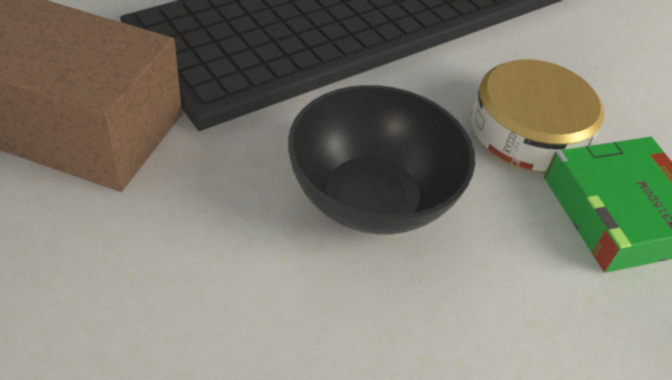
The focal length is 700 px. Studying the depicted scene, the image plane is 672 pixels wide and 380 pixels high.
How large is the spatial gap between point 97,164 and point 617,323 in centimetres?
31.5

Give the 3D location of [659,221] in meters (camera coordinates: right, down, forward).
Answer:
(0.192, 0.019, 0.415)

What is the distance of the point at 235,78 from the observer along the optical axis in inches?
18.96

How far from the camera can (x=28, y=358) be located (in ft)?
1.149

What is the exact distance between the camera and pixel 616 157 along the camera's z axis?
44.9 centimetres

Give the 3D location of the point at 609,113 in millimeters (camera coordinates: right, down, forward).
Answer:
(204, -57, 520)

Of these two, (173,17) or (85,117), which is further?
(173,17)

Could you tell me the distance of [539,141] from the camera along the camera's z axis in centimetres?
44.7

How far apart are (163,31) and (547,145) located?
283 millimetres

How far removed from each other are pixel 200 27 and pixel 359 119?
0.153 m

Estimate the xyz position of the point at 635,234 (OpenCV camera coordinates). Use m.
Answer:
(0.175, 0.026, 0.407)

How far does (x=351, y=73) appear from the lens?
0.515 m

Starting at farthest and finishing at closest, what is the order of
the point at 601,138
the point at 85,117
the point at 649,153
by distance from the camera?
the point at 601,138, the point at 649,153, the point at 85,117

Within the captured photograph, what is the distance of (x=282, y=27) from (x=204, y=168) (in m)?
0.141

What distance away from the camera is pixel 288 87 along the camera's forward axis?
48.7 centimetres

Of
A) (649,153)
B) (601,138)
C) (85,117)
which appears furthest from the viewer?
(601,138)

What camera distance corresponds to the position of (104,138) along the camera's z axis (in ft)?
1.293

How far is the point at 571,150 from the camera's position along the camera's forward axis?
1.475 feet

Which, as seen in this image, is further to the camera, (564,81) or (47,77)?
(564,81)

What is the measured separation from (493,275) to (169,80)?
233mm

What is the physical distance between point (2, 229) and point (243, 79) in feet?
0.592

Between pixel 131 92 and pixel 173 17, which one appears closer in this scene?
pixel 131 92

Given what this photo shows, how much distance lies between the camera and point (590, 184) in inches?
16.95
